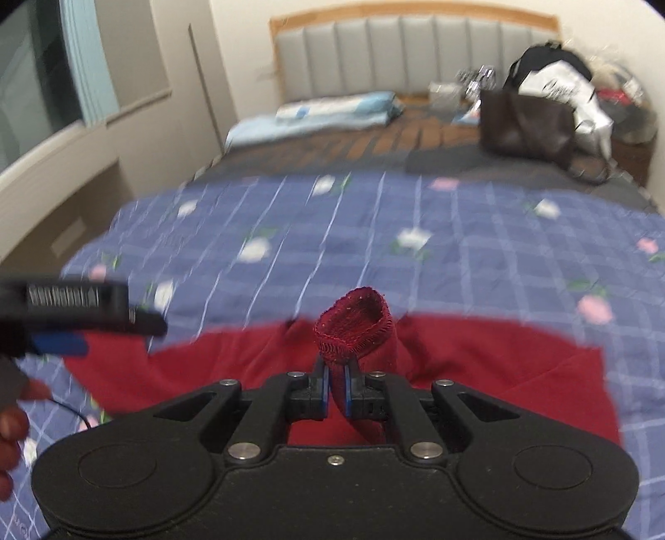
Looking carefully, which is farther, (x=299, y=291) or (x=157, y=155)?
(x=157, y=155)

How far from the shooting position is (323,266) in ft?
1.44

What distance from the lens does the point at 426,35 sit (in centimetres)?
107.6

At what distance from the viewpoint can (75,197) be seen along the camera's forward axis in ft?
4.04

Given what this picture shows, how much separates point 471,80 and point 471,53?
15.5cm

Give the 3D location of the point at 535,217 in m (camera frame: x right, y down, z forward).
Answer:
(0.349, -0.124, 0.456)

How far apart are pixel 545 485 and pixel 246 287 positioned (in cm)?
43.4

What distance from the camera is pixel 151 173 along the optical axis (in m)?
1.24

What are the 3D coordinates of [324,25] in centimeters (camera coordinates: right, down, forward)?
(-5.9, -131.6, 115.1)

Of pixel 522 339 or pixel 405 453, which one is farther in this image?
pixel 522 339

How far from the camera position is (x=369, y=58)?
4.005 ft

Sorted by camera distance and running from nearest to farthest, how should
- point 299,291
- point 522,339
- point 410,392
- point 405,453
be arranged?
point 405,453
point 410,392
point 522,339
point 299,291

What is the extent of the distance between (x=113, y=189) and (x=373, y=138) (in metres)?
1.19

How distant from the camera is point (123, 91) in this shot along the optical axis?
48.87 inches

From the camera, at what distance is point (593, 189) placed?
0.57 m

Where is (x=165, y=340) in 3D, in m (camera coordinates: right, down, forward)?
(-0.243, 0.075, 0.391)

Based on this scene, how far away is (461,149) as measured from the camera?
80.8cm

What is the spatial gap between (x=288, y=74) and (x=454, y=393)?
174.6cm

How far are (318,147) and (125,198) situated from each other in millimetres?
948

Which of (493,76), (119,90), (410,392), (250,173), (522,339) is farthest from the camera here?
(119,90)

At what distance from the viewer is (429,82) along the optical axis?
4.035 feet

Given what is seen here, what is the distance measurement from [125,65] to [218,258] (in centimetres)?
171.6

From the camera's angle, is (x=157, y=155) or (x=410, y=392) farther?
(x=157, y=155)
